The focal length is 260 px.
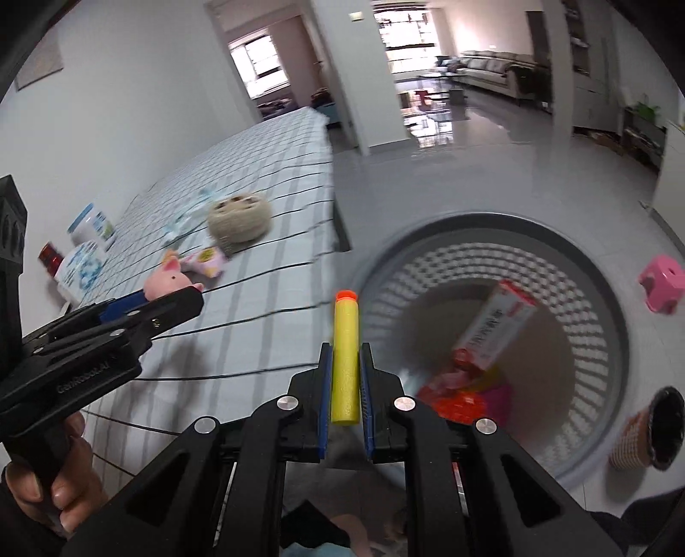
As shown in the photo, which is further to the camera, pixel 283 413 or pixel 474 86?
pixel 474 86

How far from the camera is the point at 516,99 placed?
2452 millimetres

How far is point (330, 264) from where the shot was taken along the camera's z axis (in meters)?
0.202

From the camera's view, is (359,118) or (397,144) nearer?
(359,118)

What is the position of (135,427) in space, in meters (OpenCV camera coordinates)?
(-0.179, 0.116, 0.151)

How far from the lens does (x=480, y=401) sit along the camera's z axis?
280 mm

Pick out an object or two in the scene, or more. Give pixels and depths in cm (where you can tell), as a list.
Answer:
- foam dart (344,355): 11.5 cm
- basket (600,274)

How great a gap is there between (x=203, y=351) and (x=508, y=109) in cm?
415.6

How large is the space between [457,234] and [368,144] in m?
2.177

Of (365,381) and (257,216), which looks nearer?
(365,381)

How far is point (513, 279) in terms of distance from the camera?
0.854 ft

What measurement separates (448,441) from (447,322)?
289 mm

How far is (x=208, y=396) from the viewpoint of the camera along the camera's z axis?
15.8 cm

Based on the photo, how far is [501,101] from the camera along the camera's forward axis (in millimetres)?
2685

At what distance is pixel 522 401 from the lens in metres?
0.251

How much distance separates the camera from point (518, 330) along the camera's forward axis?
253mm

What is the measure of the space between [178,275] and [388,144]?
2372mm

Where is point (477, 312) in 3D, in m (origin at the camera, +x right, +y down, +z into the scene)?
(0.175, 0.026, 0.313)
